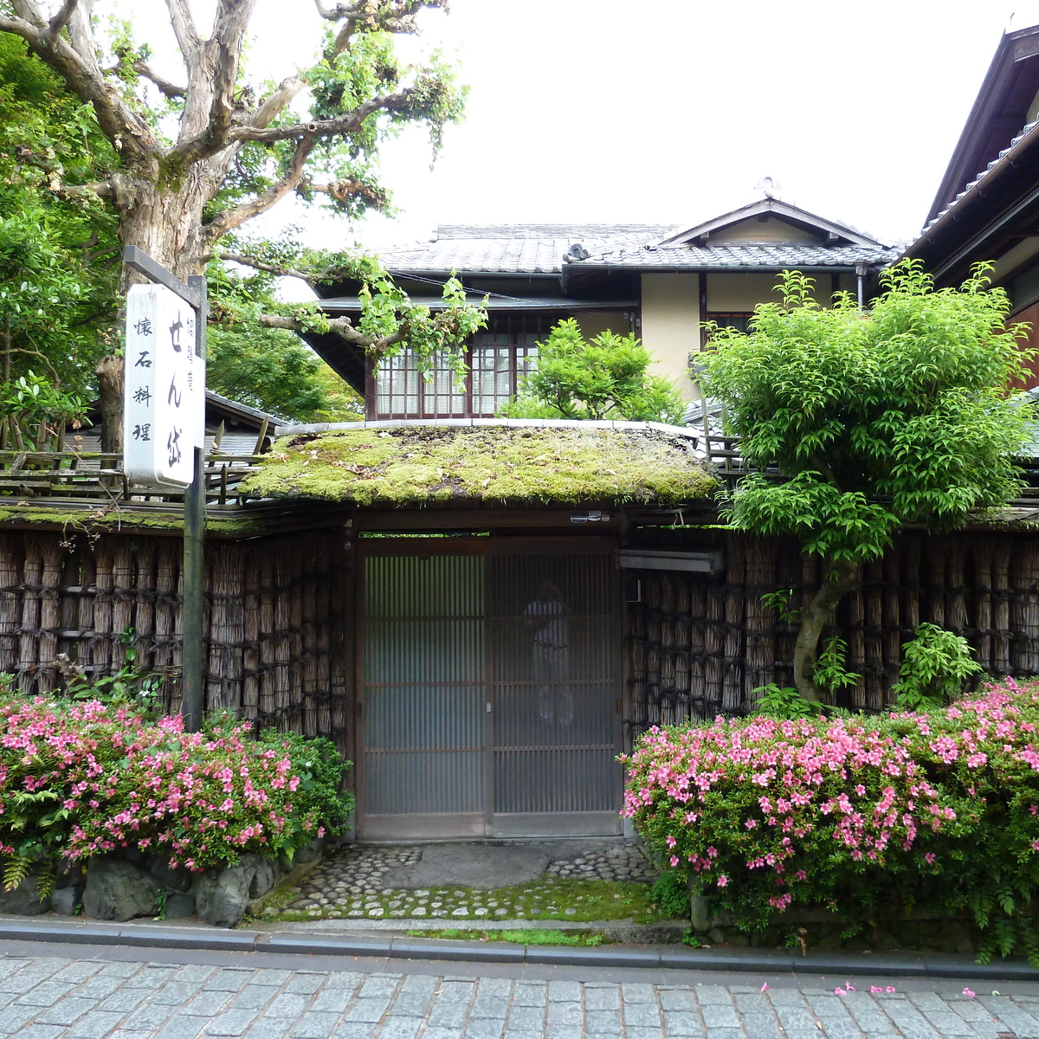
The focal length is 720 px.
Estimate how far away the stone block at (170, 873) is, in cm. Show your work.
Edges: (144, 861), (191, 888)
True span ≈ 40.9 cm
Apparent span = √((191 − 144)² + (888 − 861)²) = 54 px
Depth = focal length × true span / apparent span = 720 × 40.9 / 54 = 545.3 cm
